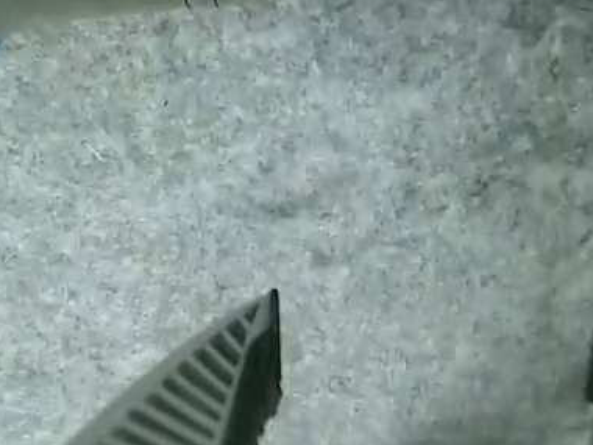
Query: distance the point at (213, 408) and the point at (3, 56)
Measure in centimeters. No need to be exact. Don't use digits.
Result: Ten centimetres.
Query: Between the point at (194, 27) and the point at (213, 408), which is further from where the shot was taken?
Result: The point at (194, 27).
Query: How far from the camera would you say the point at (24, 306) is (centimeters)? No need to be exact. Don't use digits.
Result: Nineteen centimetres.
Query: does the point at (67, 216) exceed 9.4 centimetres in distance from the camera
Result: Yes.
Query: depth from camera for the point at (3, 56)
Measure in centimeters. No need to be exact. Don't use digits.
Result: Sixteen centimetres.
Query: In three-dimensional space, how far apart are the point at (97, 437) and the point at (67, 216) (centimeters)? No need to be exact. Don't use digits.
Result: Ten centimetres.
